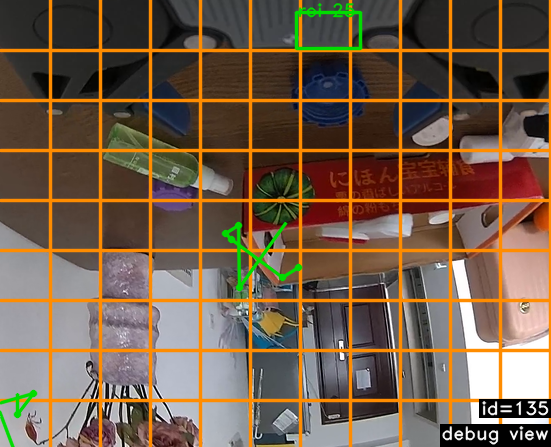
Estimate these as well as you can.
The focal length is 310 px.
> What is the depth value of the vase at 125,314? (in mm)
471 millimeters
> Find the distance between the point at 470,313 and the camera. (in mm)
2371 millimeters
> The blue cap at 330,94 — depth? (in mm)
207 millimeters
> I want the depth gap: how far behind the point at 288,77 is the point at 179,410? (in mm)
949 millimeters
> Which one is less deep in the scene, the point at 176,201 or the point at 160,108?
the point at 160,108
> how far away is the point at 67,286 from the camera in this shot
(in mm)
599 millimeters
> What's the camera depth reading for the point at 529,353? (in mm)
2093 millimeters
